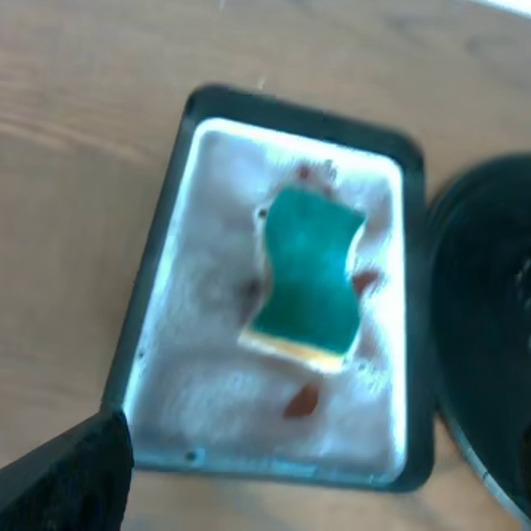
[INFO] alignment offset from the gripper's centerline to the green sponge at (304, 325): 1.3 centimeters left, then 9.4 centimeters down
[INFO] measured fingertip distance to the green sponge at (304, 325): 20.7 centimeters
